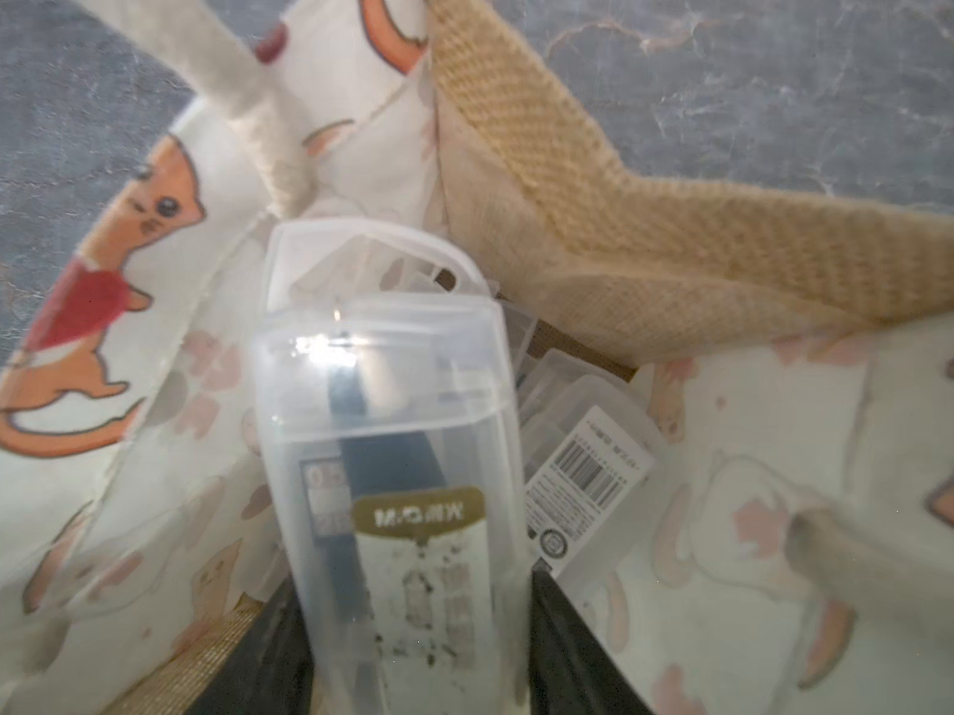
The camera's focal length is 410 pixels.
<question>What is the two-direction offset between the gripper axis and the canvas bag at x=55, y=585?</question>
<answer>Left by 0.08 metres, up by 0.00 metres</answer>
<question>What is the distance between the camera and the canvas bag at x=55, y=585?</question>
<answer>0.09 metres</answer>
